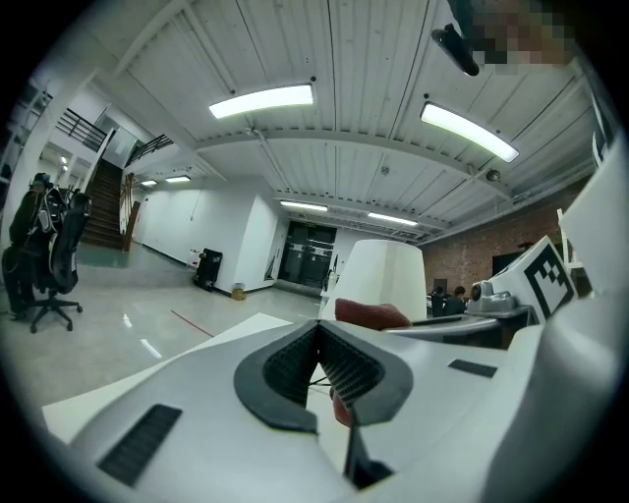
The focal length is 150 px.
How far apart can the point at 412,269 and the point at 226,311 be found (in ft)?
8.96

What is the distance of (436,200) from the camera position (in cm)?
253.1

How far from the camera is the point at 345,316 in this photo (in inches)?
5.84

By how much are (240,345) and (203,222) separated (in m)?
4.10

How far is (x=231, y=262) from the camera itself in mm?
2903

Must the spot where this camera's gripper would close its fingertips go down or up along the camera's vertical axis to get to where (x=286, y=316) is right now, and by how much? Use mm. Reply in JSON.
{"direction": "down", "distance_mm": 1216}

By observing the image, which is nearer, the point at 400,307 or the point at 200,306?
the point at 400,307

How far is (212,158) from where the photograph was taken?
2505 millimetres

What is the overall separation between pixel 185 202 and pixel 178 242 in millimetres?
1113

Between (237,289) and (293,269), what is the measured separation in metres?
1.84

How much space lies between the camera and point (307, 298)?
14.042 ft

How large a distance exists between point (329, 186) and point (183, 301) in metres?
3.59

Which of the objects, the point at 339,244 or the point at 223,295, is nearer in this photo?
the point at 223,295

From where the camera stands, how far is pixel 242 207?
3.05 m

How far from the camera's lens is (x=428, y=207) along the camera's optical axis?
2882 mm

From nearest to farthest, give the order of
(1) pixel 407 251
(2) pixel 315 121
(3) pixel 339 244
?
(1) pixel 407 251 → (2) pixel 315 121 → (3) pixel 339 244

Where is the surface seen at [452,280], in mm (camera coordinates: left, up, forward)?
(-3305, -722, 2781)

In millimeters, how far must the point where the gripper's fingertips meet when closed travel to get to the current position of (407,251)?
194

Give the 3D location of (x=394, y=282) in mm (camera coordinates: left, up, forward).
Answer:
(-123, -50, 212)

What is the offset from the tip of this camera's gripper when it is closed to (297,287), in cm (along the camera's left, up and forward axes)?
(54.1, -105.1, 423.6)

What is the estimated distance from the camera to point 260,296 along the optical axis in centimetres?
351.2

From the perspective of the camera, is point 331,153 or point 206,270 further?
point 206,270

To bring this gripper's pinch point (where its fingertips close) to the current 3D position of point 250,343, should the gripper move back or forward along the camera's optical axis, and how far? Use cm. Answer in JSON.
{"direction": "back", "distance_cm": 3.3}

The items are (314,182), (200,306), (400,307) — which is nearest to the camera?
(400,307)

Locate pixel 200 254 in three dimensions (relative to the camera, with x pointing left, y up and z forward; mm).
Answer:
(2548, -98, 2842)

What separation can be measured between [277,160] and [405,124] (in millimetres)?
2196

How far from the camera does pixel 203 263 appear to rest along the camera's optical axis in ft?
9.31
